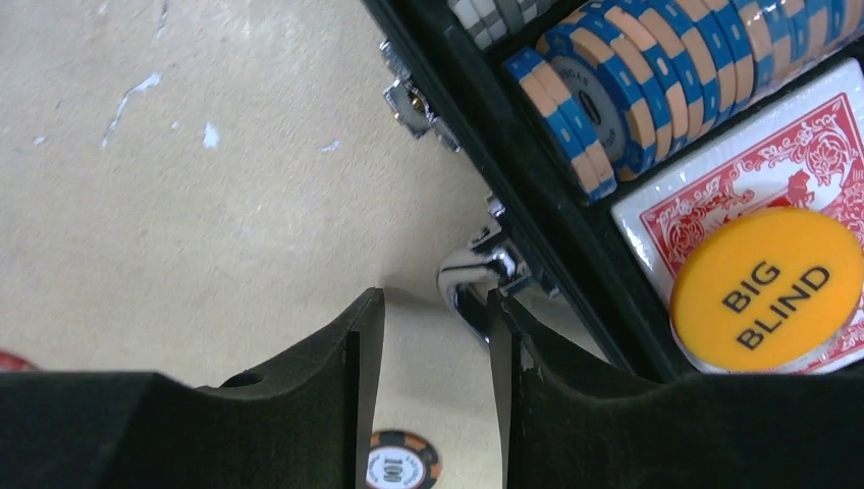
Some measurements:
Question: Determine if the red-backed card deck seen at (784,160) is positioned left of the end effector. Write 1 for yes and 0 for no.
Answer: 0

